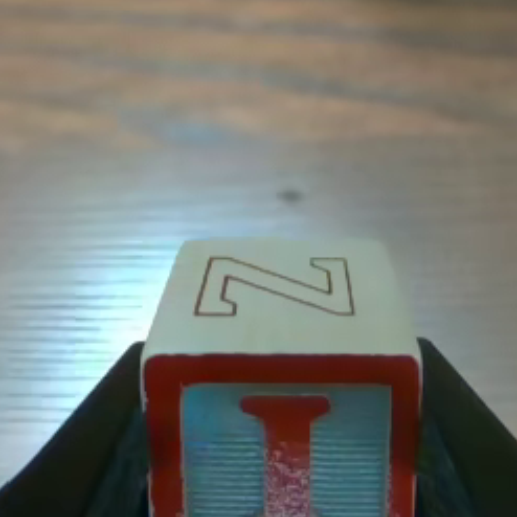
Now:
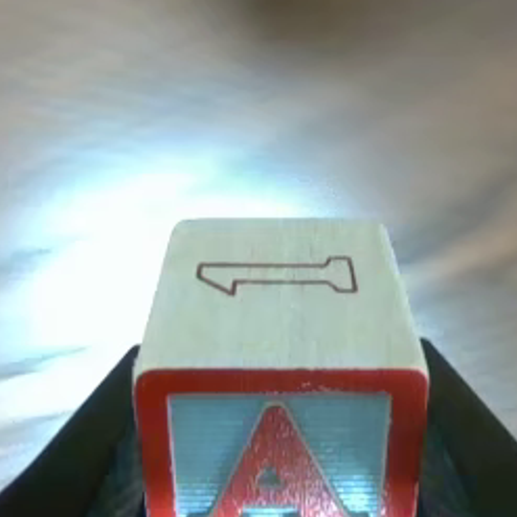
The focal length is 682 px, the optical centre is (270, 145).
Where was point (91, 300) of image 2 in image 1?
out of view
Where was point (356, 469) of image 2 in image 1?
moved
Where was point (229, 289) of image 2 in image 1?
moved
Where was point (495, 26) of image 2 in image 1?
out of view
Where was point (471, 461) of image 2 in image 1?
on the gripper
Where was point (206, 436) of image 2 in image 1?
moved
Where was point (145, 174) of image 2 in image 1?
out of view
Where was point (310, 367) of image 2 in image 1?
moved
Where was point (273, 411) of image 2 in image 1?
moved
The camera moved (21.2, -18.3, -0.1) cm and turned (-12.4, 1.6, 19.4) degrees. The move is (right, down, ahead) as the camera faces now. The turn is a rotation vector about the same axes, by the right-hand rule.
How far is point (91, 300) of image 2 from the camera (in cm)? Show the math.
Same point in image 1: out of view, so can't triangulate
Depth ≈ 16.3 cm
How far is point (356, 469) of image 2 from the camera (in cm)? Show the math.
Same point in image 1: it moved, so can't triangulate
Depth ≈ 7.1 cm
